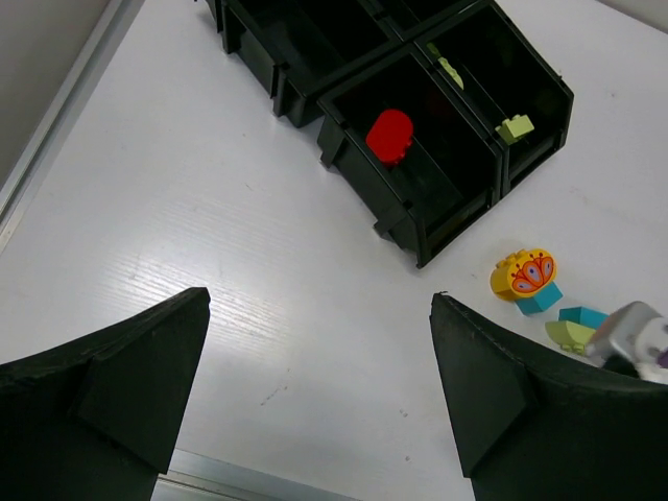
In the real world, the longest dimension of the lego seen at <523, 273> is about 70 millimeters.
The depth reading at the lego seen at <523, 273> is 416 millimeters.
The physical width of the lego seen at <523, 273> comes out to 47 millimeters.
